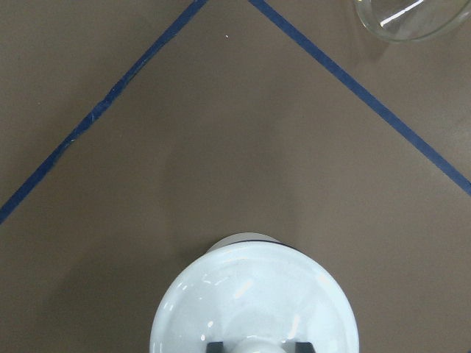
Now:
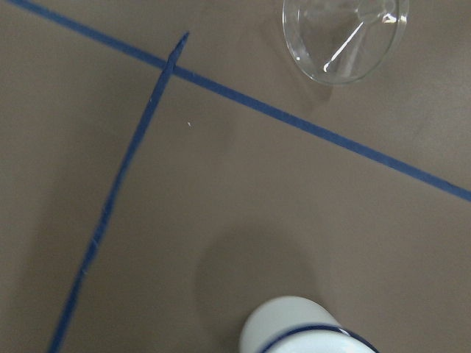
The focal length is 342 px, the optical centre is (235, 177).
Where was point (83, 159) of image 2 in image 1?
[110, 34]
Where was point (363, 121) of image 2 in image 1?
[404, 93]
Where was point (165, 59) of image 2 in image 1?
out of view
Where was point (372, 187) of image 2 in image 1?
[390, 162]
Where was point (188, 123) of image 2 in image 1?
[226, 35]
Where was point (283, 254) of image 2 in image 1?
[276, 196]
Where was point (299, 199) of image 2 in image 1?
[311, 148]
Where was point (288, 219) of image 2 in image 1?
[293, 164]
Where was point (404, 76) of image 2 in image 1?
[462, 63]
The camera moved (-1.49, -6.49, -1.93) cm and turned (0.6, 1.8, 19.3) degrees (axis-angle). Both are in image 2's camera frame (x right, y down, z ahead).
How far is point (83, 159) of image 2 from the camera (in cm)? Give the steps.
In image 1: (110, 34)
Lens distortion: small
Corrected for the turn = (110, 34) rotated by (-0.6, -1.8, -19.3) degrees = (58, 88)
Shift in y = 88 - 159 = -71 px
Pixels from centre = 88 - 177 = -89 px
Depth = (focal length * move down - pixels from centre * move ahead) / shift = (342 * (-6.49) - (-89) * (-1.93)) / (-71) = (-2219.58 - 171.77) / (-71) = -2391.35 / (-71) = 33.7 cm
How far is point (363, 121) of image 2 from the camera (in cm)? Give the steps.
In image 1: (404, 93)
Lens distortion: small
Corrected for the turn = (404, 93) rotated by (-0.6, -1.8, -19.3) degrees = (355, 49)
Shift in y = 49 - 121 = -72 px
Pixels from centre = 49 - 177 = -128 px
Depth = (focal length * move down - pixels from centre * move ahead) / shift = (342 * (-6.49) - (-128) * (-1.93)) / (-72) = (-2219.58 - 247.04) / (-72) = -2466.62 / (-72) = 34.3 cm
